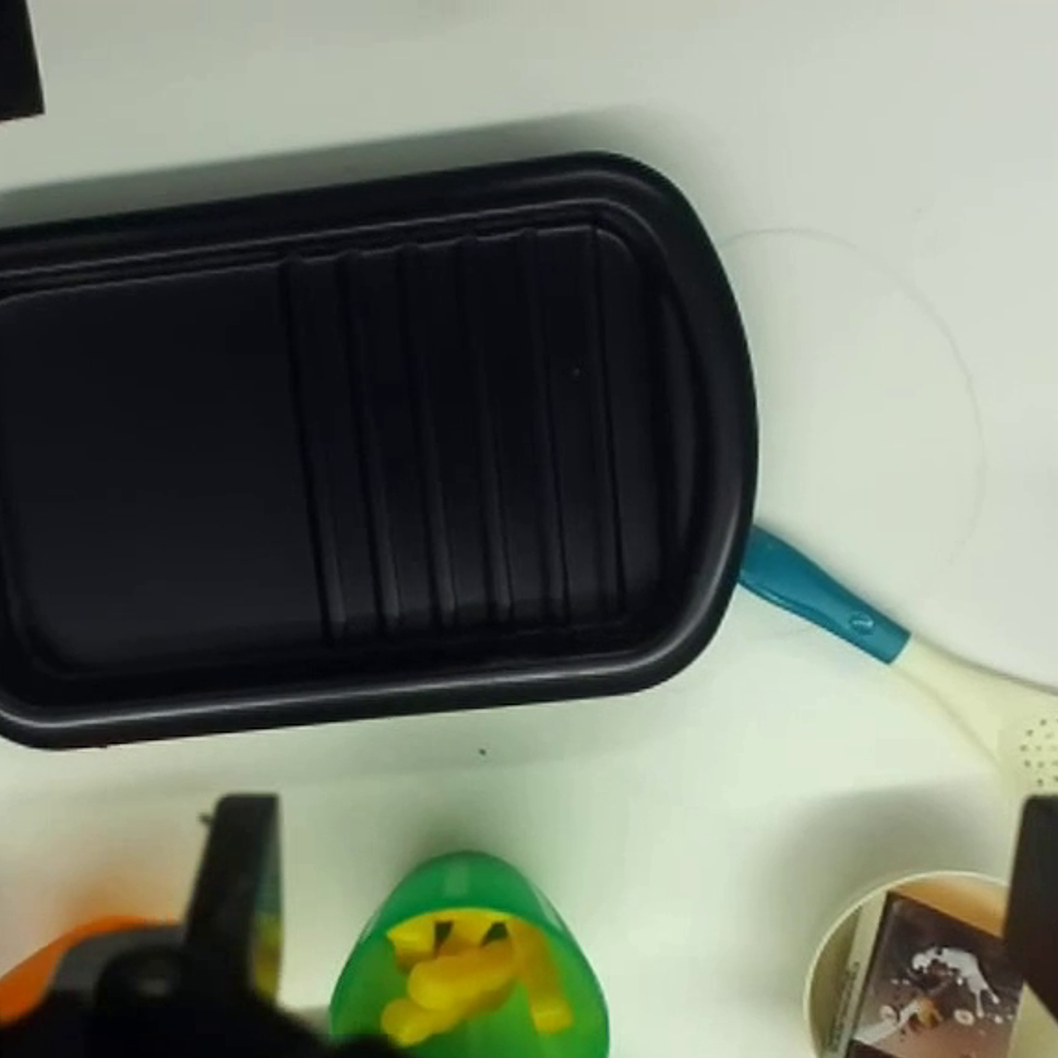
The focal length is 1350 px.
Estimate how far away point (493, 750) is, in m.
0.436
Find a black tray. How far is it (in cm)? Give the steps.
Location: (320, 440)
Opposite edges: (283, 197), (350, 717)
Span in the image = sqrt((350 - 283)^2 + (717 - 197)^2) = 524 px
Real span: about 15.3 cm
Depth = focal length * real span / span in the image = 1350 * 15.3 / 524 = 39.4 cm
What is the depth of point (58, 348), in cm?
41.9
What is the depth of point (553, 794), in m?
0.438
